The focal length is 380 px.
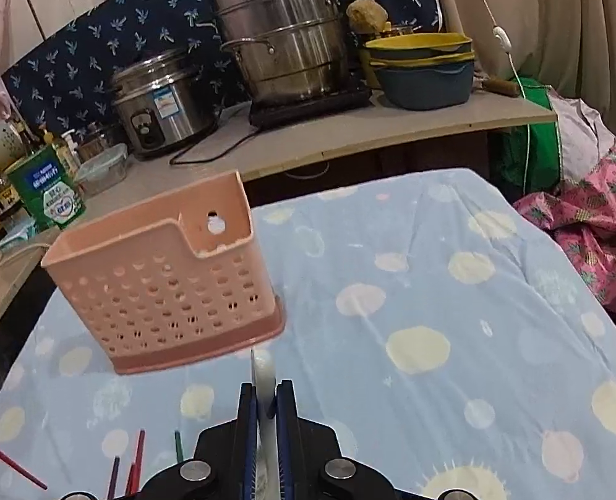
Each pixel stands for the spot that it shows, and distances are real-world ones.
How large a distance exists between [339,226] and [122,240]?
27.9 cm

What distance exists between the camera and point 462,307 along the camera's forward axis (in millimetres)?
325

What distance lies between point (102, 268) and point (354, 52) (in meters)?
0.905

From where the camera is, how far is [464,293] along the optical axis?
1.111ft

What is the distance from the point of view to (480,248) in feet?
1.271

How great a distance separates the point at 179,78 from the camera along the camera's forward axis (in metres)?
0.858

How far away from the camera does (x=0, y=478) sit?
0.813 ft

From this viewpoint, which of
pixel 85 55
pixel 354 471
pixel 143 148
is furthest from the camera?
pixel 85 55

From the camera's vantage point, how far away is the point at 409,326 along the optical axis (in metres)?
0.322

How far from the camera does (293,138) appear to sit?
75.4 cm

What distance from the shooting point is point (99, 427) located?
0.956 ft

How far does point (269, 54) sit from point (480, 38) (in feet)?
2.128

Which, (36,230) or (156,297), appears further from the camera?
(36,230)

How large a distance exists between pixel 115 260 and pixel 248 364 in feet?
0.481

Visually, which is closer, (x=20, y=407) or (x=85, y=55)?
(x=20, y=407)

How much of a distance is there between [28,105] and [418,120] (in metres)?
1.267

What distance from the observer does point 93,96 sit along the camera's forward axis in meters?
1.075

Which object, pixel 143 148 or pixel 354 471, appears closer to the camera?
pixel 354 471

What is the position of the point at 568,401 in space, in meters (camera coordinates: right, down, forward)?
(0.200, 0.103, 0.223)

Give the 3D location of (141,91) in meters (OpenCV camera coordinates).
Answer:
(-0.396, -0.407, 0.828)

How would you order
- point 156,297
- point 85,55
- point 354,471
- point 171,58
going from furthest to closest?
point 85,55, point 171,58, point 156,297, point 354,471

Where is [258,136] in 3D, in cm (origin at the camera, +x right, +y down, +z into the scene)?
(-10.6, -25.6, 82.6)

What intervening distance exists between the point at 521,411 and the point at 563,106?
2.922ft
